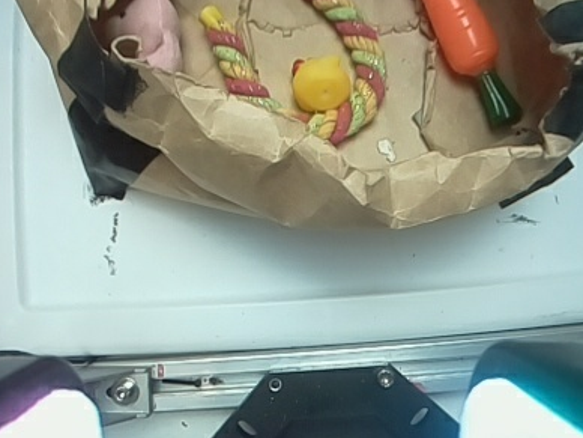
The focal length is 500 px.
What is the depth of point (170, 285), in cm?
29.3
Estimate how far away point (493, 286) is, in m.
0.287
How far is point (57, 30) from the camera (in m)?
0.196
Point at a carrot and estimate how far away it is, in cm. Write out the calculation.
Pixel: (454, 12)
Edge pixels: (434, 35), (482, 10)
Apparent size = sqrt((482 - 434)^2 + (35 - 10)^2) = 54 px
Actual size: about 2.9 cm
Distance from the camera = focal length * actual size / apparent size = 500 * 2.9 / 54 = 26.9 cm
